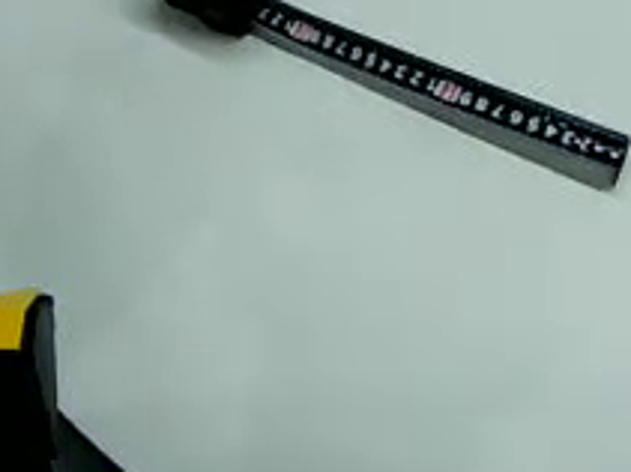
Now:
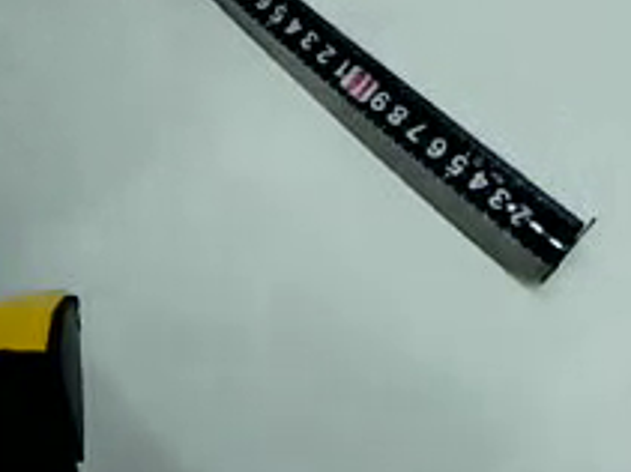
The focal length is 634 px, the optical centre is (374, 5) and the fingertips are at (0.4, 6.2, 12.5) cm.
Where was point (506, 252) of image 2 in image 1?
[578, 168]
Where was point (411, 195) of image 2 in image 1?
[504, 155]
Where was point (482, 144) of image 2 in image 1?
[547, 106]
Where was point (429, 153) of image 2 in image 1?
[511, 122]
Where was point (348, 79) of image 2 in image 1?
[438, 90]
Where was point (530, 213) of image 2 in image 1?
[591, 140]
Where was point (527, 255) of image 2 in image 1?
[597, 166]
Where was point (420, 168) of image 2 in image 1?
[508, 133]
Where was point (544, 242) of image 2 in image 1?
[606, 156]
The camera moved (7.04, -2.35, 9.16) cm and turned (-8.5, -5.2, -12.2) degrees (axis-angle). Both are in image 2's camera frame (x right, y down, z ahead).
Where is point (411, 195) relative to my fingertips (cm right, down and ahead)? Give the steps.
Match in image 1: (504, 155)
Lens distortion: small
Corrected for the turn = (504, 155) rotated by (8.5, 5.2, 12.2) degrees = (536, 91)
Disparity in x = 536 - 411 = 125 px
Pixels from centre = 536 - 374 = 162 px
Depth = (focal length * move right - pixels from centre * move ahead) / disparity = (634 * 7.04 - 162 * 9.16) / 125 = (4463.36 - 1483.92) / 125 = 2979.44 / 125 = 23.8 cm
Right of the camera ~ 1.4 cm
Down from the camera ~ 7.4 cm
Offset = (right, down, depth) - fingertips = (1.4, 7.4, 23.8) - (0.4, 6.2, 12.5) = (1.0, 1.2, 11.3) cm
Between the fingers? no
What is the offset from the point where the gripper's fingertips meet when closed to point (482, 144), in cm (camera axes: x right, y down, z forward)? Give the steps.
Match in image 1: (547, 106)
Lens distortion: small
Corrected for the turn = (547, 106) rotated by (8.5, 5.2, 12.2) degrees = (591, 54)
Disparity in x = 591 - 482 = 109 px
Pixels from centre = 591 - 374 = 217 px
Depth = (focal length * move right - pixels from centre * move ahead) / disparity = (634 * 7.04 - 217 * 9.16) / 109 = (4463.36 - 1987.72) / 109 = 2475.64 / 109 = 22.7 cm
Right of the camera ~ 4.0 cm
Down from the camera ~ 5.2 cm
Offset = (right, down, depth) - fingertips = (4.0, 5.2, 22.7) - (0.4, 6.2, 12.5) = (3.6, -1.0, 10.2) cm
Between the fingers? no
